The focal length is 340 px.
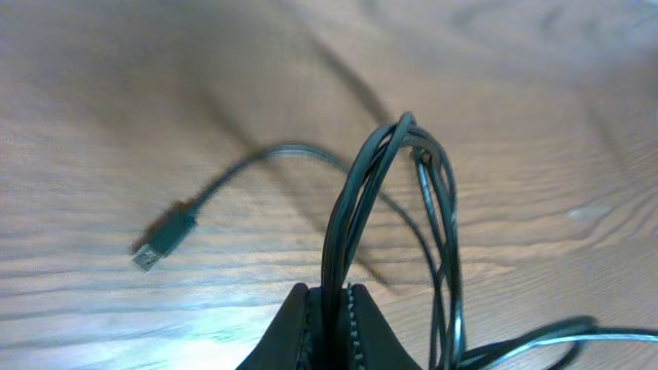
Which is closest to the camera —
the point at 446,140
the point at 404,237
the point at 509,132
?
the point at 404,237

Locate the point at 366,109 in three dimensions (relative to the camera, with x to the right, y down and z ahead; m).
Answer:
(0.028, -0.061, 0.270)

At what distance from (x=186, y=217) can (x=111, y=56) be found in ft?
0.34

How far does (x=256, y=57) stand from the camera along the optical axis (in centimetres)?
23.3

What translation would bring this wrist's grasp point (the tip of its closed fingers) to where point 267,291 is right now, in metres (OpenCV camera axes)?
(-0.043, 0.039, 0.132)

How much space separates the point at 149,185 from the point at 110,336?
88mm

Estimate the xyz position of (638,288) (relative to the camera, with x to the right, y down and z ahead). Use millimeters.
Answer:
(406, 136, 437)

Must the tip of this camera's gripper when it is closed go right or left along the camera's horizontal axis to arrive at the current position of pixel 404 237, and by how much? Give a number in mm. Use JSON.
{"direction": "right", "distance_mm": 62}

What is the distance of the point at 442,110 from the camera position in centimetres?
30.6

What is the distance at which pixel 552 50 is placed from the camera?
385mm

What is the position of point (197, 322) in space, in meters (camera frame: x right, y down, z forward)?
(-0.084, 0.086, 0.208)

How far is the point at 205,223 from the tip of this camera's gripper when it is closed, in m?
0.14

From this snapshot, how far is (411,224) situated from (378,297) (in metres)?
0.07

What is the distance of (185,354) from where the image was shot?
0.20 m

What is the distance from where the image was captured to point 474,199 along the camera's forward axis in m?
0.32

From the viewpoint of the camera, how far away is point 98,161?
0.19 metres

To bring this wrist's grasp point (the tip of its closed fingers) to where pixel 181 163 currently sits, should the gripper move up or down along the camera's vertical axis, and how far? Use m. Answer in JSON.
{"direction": "up", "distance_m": 0.047}

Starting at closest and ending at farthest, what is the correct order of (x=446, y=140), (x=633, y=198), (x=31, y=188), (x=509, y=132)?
1. (x=31, y=188)
2. (x=446, y=140)
3. (x=509, y=132)
4. (x=633, y=198)

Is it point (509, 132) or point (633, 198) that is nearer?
point (509, 132)

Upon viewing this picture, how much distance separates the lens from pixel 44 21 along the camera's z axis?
183mm

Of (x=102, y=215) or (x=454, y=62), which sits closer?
(x=102, y=215)

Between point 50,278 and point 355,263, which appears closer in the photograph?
point 50,278

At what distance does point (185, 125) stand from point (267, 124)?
53 mm

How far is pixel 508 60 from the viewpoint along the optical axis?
350 mm

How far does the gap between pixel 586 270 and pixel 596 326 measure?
0.07 meters

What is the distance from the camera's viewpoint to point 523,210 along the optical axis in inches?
13.66

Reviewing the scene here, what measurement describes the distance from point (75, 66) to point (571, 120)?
1.562 feet
